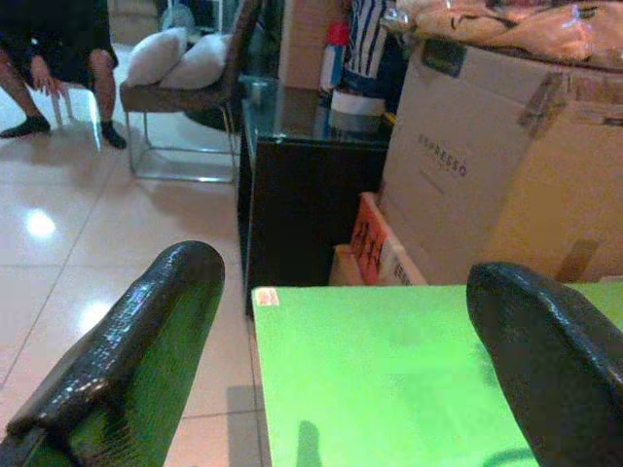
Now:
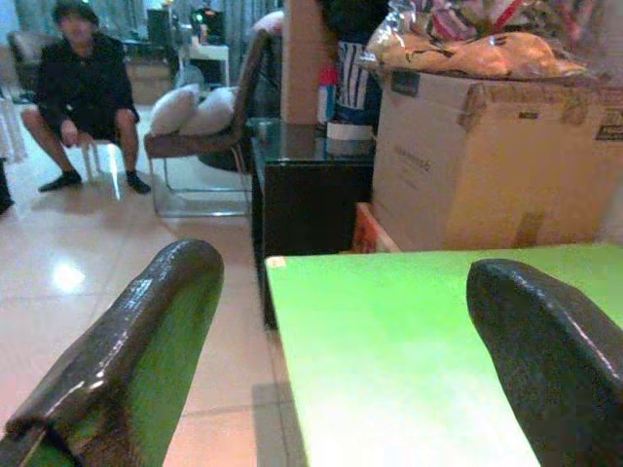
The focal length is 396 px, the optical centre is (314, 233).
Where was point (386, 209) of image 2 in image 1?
[399, 209]
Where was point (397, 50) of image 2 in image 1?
[439, 11]
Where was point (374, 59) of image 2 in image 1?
[404, 21]
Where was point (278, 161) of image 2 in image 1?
[273, 137]
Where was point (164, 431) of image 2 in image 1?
on the gripper
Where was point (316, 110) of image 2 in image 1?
[320, 73]
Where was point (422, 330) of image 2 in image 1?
[463, 426]
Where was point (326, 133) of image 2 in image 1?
[330, 104]
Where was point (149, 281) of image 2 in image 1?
on the gripper
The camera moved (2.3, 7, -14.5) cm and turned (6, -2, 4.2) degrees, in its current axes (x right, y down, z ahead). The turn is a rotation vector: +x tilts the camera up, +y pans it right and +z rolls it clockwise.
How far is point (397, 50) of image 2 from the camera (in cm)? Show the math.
Match in image 1: (439, 11)
Lens distortion: small
Corrected for the turn = (439, 11) rotated by (-6, 2, -4.2) degrees = (433, 52)
Disparity in x = 433 − 397 = 36 px
Pixels from centre = 433 − 314 = 119 px
Depth = (focal length × move right − pixels from centre × move ahead) / disparity = (396 × 2.3 − 119 × (-14.5)) / 36 = (910.8 − (-1725.5)) / 36 = 2636.3 / 36 = 73.2 cm
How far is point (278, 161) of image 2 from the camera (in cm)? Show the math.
Match in image 1: (273, 137)
Lens distortion: small
Corrected for the turn = (273, 137) rotated by (-6, 2, -4.2) degrees = (282, 183)
Disparity in y = 183 − 161 = 22 px
Pixels from centre = 183 − 233 = -50 px
Depth = (focal length × move down − pixels from centre × move ahead) / disparity = (396 × 7 − (-50) × (-14.5)) / 22 = (2772 − 725) / 22 = 2047 / 22 = 93.0 cm
